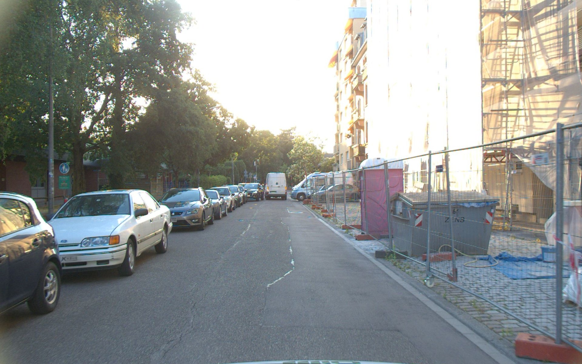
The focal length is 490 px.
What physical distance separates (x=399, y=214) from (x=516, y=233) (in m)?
4.47

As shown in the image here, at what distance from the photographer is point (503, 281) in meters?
7.68

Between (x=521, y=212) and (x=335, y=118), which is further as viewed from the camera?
(x=335, y=118)

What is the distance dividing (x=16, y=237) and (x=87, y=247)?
2.53m

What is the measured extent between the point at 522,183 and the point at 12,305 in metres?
17.1

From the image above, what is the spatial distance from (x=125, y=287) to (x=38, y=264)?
188 cm

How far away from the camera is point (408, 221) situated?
1082 centimetres

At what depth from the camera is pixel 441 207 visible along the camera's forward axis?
10.1 m

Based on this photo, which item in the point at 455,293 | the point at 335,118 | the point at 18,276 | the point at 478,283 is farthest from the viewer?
the point at 335,118

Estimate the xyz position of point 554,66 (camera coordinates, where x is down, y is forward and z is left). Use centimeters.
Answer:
(-290, 1325, -700)

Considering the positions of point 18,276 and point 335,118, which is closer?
point 18,276

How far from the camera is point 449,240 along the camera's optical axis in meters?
10.5

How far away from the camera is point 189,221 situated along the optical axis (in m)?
16.2

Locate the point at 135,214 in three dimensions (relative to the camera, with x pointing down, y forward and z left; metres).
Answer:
(0.62, 9.04, 2.95)

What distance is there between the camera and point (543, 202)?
17011 mm

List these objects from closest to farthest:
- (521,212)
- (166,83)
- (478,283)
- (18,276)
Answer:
1. (18,276)
2. (478,283)
3. (521,212)
4. (166,83)

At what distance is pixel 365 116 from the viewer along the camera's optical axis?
46246mm

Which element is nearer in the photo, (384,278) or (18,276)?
(18,276)

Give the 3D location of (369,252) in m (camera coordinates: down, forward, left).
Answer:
(1.65, 11.57, -1.75)

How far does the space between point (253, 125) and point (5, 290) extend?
50318 millimetres

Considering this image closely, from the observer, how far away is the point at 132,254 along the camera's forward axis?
8326mm

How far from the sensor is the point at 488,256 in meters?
9.86

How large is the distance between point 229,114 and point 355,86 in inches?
627
